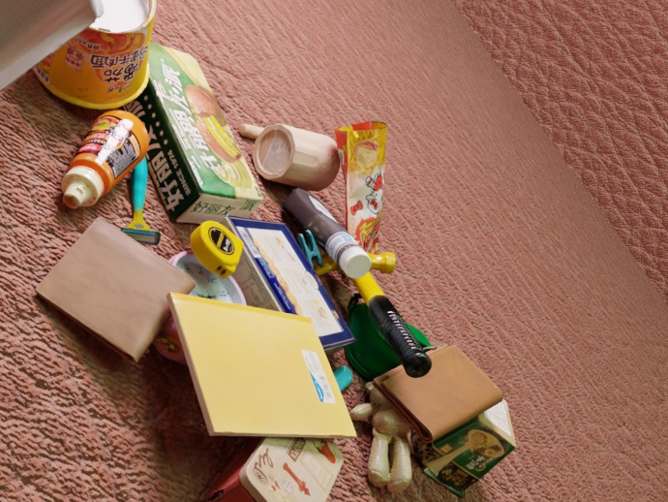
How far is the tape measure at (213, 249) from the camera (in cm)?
92.3
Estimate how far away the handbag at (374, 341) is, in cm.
118.7
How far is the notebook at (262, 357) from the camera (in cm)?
86.1
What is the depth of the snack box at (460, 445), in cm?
115.4
